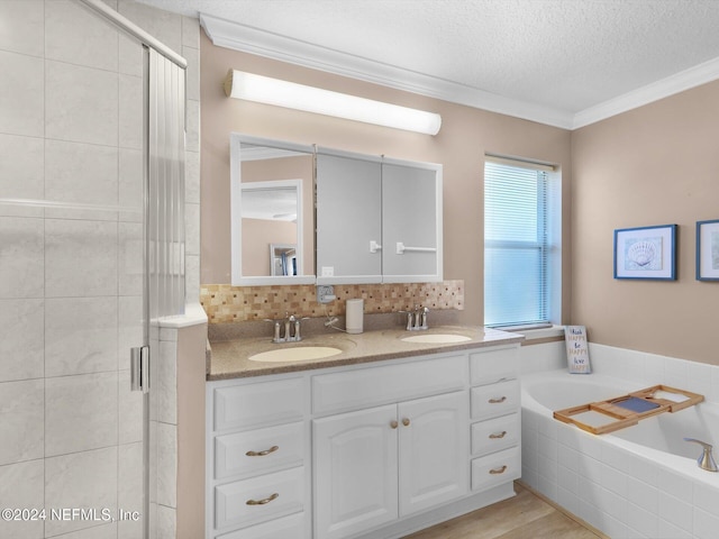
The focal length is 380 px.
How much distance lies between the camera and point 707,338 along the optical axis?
2.15 metres

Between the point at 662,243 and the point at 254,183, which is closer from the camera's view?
the point at 254,183

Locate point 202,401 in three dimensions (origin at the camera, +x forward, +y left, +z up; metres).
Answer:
(1.31, 0.54, -0.46)

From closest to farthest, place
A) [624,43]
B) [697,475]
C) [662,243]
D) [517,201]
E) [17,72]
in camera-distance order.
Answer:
[17,72], [697,475], [624,43], [662,243], [517,201]

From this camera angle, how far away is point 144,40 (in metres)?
1.09

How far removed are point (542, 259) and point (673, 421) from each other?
51.3 inches

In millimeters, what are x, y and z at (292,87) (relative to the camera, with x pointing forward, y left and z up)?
(1894, 336, 918)

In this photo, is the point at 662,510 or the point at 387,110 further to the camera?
the point at 387,110

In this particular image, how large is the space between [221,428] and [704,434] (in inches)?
98.5

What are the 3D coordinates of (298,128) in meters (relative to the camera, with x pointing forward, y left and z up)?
(2.01, 0.33, 0.75)

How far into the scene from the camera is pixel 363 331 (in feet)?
7.03

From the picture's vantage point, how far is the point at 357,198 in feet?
6.85

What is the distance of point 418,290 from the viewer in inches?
92.9

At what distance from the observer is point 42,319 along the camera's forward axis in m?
0.87

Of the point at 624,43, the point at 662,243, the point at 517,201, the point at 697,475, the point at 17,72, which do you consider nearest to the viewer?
the point at 17,72

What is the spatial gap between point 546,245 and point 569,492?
68.8 inches

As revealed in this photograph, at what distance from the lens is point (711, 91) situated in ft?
6.97

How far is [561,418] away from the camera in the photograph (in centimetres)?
197

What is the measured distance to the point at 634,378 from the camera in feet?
8.21

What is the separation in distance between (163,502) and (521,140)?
290cm

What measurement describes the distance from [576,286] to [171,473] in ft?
9.46

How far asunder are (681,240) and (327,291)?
7.02 ft
